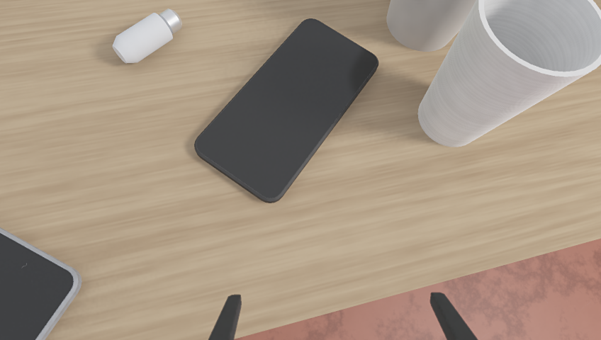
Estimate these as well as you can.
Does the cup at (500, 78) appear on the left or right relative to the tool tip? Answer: Looks like right.
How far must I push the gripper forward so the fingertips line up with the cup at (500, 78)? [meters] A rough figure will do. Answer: It's 0.10 meters.
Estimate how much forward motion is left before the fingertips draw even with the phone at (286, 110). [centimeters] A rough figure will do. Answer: About 17 centimeters.
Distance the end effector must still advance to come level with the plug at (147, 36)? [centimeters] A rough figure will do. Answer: Approximately 19 centimeters.
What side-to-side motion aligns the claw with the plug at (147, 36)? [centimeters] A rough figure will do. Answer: Maybe 13 centimeters left.
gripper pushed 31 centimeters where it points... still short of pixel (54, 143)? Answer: No
